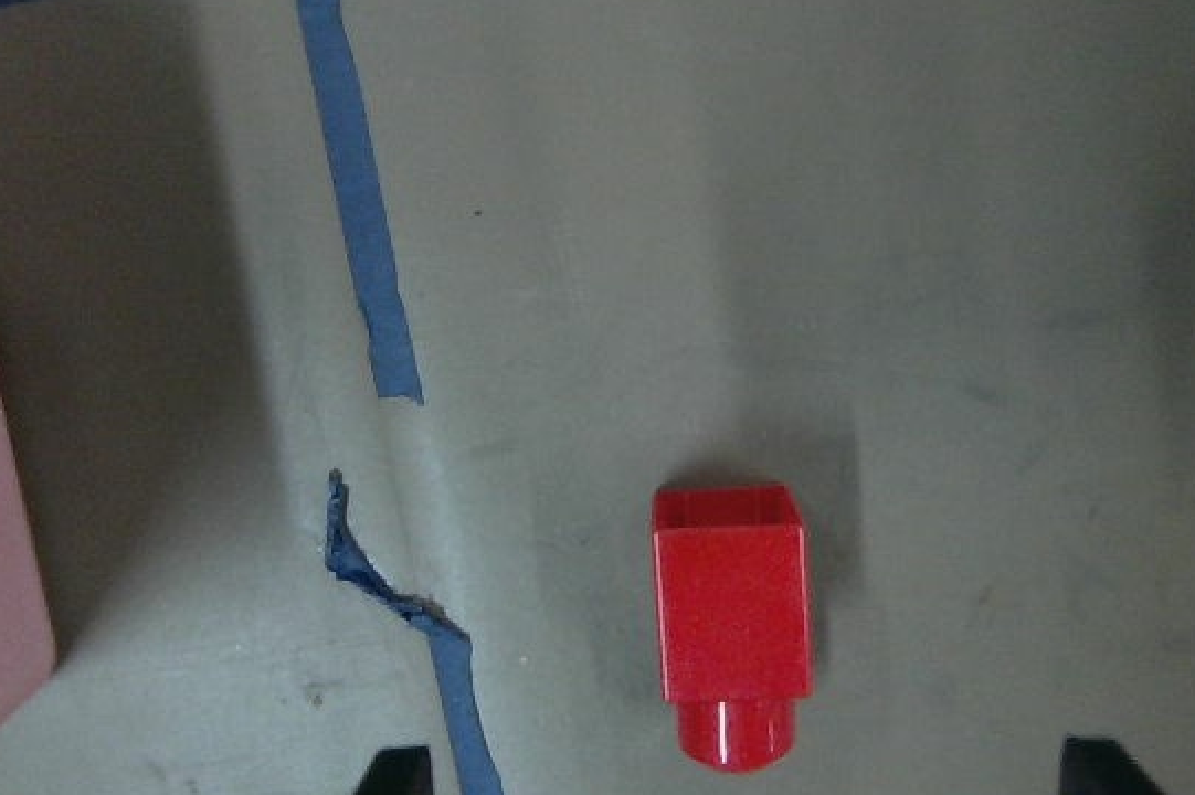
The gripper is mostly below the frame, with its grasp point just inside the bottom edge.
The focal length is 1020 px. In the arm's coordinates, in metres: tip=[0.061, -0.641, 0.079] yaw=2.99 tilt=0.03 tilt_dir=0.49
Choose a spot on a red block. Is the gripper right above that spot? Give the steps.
Red block: pixel (732, 559)
Where the gripper would land: (732, 654)
Error right in the picture ≈ 0.000 m
Error up in the picture ≈ 0.020 m
Picture right, in the arm's axes = (cos(yaw), sin(yaw)) = (cos(2.99), sin(2.99)) = (-0.989, 0.151)
Picture up, in the arm's axes = (-sin(yaw), cos(yaw)) = (-0.151, -0.989)
Move = error right × picture right + error up × picture up = 0.000 × (-0.989, 0.151) + 0.020 × (-0.151, -0.989) = (-0.003, -0.020) m
Goal = tip + move = (0.061, -0.641) + (-0.003, -0.020) = (0.058, -0.661) m
Distance to move = √((-0.003)² + (-0.020)²) = 0.02022 m
Lined up (within 0.02 m)? 0.02022 ≥ 0.02, so no
